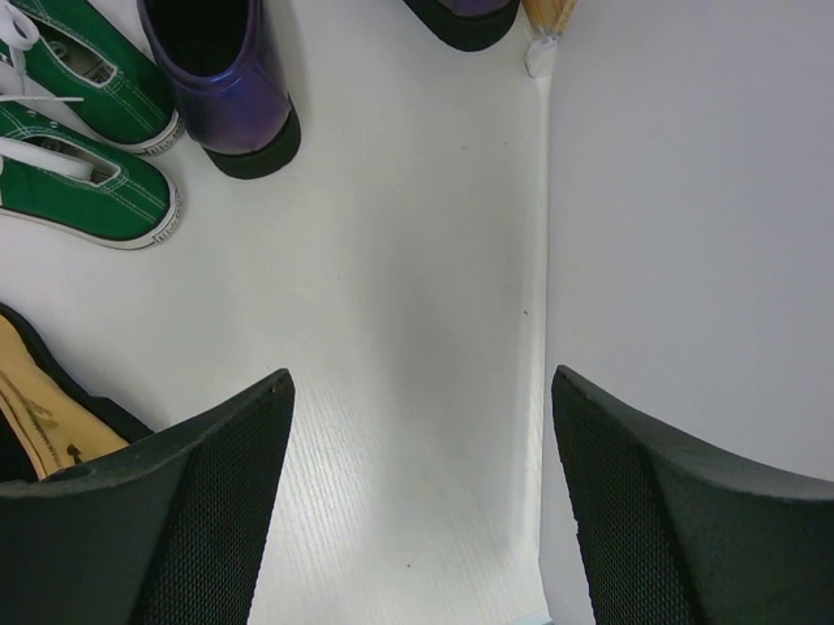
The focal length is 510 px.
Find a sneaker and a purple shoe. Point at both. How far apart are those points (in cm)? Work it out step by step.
Sneaker: pixel (65, 181), depth: about 32.6 cm
Purple shoe: pixel (215, 52), depth: about 30.8 cm
Gap in the image plane: about 12.8 cm
Depth gap = 32.6 - 30.8 = 1.8 cm
Total distance = sqrt(gap in the image plane^2 + depth gap^2) = sqrt(12.8^2 + 1.8^2) = 12.9 cm
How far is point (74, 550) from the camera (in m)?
0.057
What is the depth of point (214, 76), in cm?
29.0
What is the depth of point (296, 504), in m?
0.361
